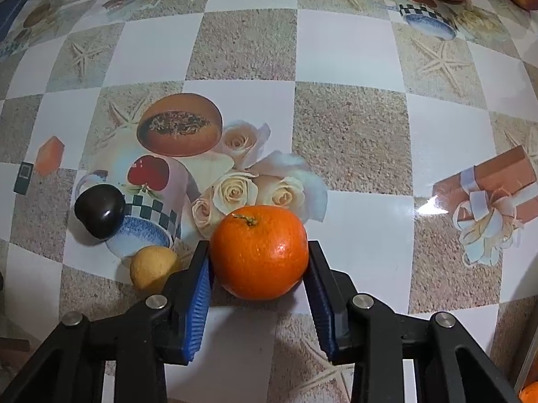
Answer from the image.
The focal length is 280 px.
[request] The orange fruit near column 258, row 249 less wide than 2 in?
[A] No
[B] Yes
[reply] [B]
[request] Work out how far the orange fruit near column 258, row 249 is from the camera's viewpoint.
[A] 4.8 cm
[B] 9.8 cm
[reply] [B]
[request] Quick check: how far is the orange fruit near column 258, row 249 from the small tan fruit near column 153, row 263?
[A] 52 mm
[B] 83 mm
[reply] [A]
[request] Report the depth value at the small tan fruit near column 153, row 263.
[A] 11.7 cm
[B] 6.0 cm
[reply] [A]
